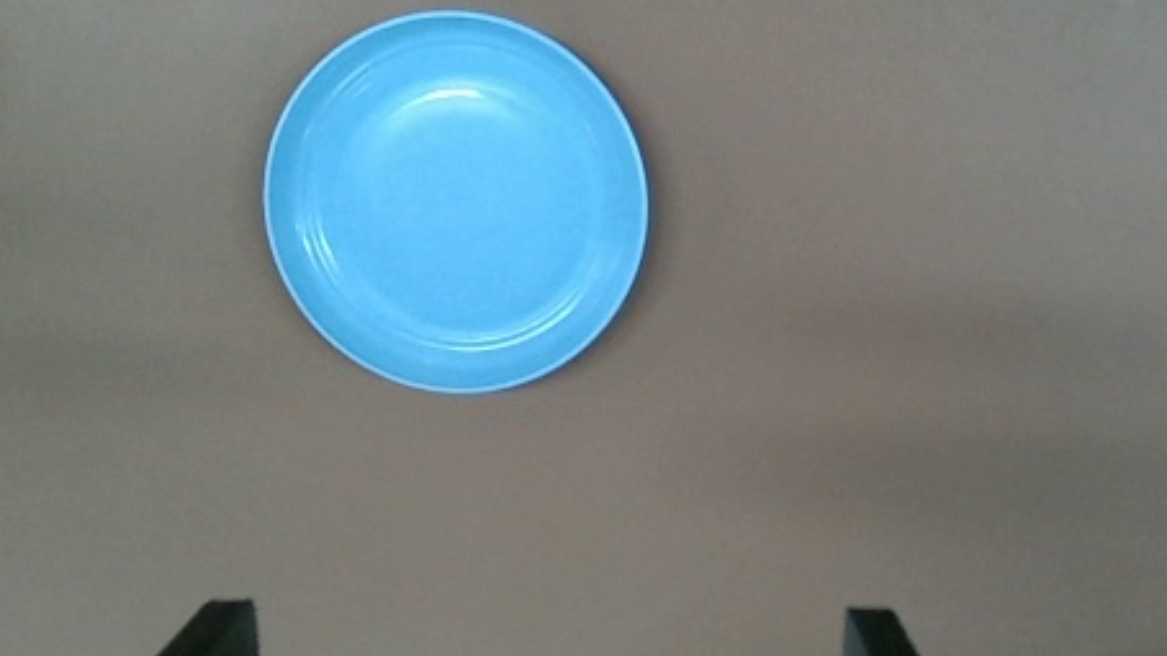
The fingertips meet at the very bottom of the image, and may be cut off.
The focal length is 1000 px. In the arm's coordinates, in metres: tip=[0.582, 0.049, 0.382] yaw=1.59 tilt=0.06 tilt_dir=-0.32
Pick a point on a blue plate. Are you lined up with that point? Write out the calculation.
Blue plate: at (456, 186)
Where the gripper would land: (612, 260)
Offset right in the image ≈ -0.083 m
Offset up in the image ≈ 0.041 m
Image right, in the arm's axes = (cos(yaw), sin(yaw)) = (cos(1.59), sin(1.59)) = (-0.019, 1.000)
Image up, in the arm's axes = (-sin(yaw), cos(yaw)) = (-1.000, -0.019)
Move = offset right × image right + offset up × image up = -0.083 × (-0.019, 1.000) + 0.041 × (-1.000, -0.019) = (-0.039, -0.084) m
New position = tip + move = (0.582, 0.049) + (-0.039, -0.084) = (0.543, -0.035) m
Length of the move = √((-0.039)² + (-0.084)²) = 0.093 m
Lined up (within 0.02 m)? 0.093 ≥ 0.02, so no
